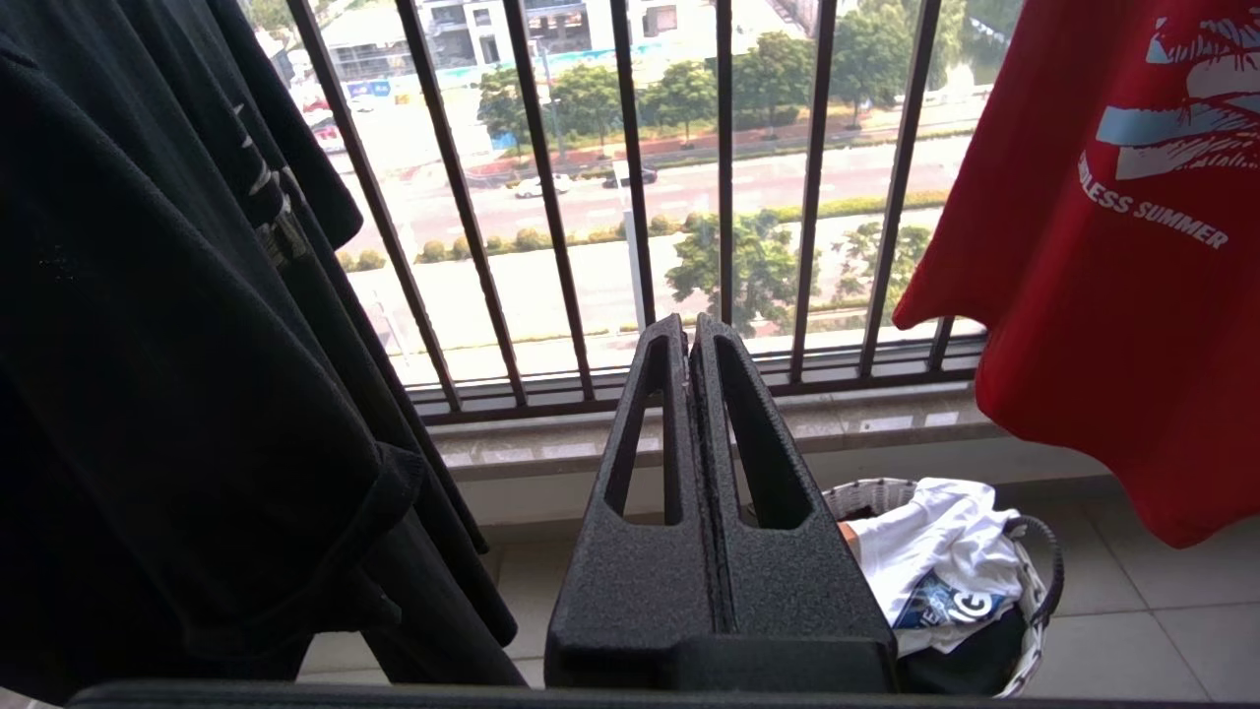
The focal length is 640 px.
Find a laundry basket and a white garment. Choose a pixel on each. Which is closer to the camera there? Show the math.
Laundry basket: pixel (881, 493), depth ≈ 102.1 cm
White garment: pixel (938, 559), depth ≈ 90.4 cm
Depths: 90.4 < 102.1
Answer: white garment
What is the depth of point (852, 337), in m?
1.197
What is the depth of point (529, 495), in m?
1.287
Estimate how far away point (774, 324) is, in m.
1.170
